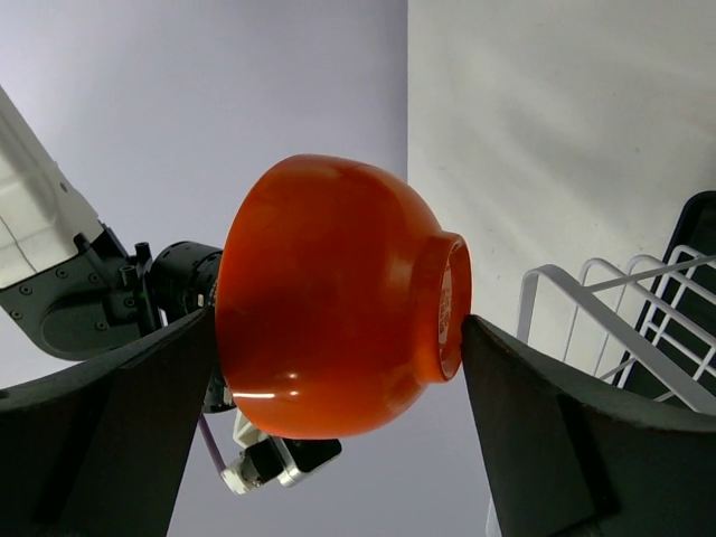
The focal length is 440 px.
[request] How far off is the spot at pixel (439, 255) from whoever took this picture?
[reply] ~5.4 in
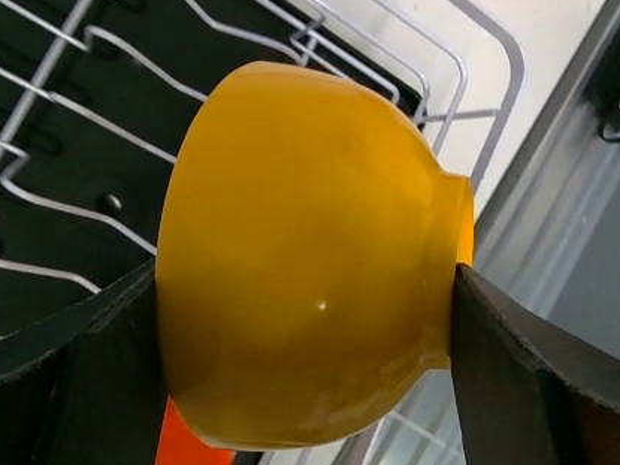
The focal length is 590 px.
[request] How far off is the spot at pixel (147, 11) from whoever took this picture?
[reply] ~12.7 in
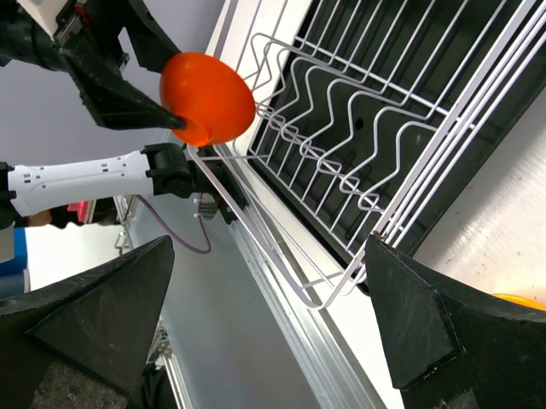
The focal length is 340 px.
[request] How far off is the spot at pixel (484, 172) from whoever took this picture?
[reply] ~12.7 in
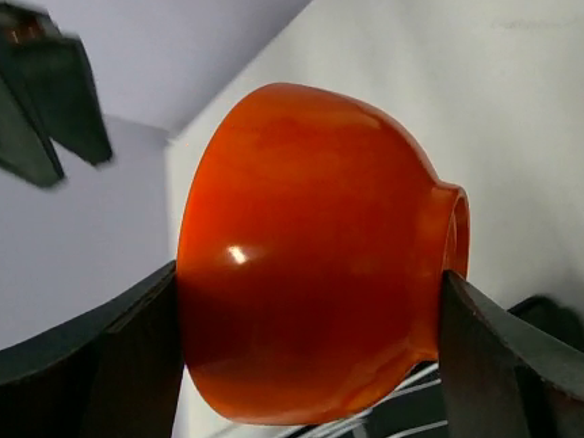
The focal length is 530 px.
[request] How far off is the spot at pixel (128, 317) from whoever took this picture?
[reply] ~4.1 in
